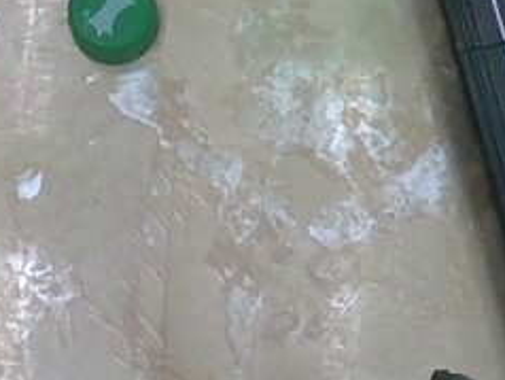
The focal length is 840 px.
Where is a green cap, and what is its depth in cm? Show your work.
Location: (115, 13)
Edge pixels: (68, 15), (158, 15)
Size in pixels = 158 - 68 = 90 px
Real size ≈ 2.9 cm
Depth = focal length × real size / size in pixels = 840 × 2.9 / 90 = 27.1 cm
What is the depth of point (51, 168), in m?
0.28
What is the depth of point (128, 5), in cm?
27.0
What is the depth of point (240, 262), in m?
0.28
